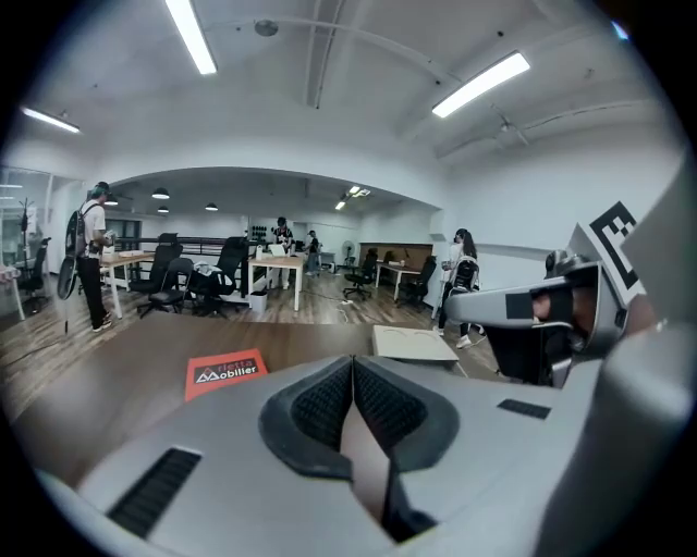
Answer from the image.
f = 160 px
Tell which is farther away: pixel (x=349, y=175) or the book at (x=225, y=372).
Pixel (x=349, y=175)

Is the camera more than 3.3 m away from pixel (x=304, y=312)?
No

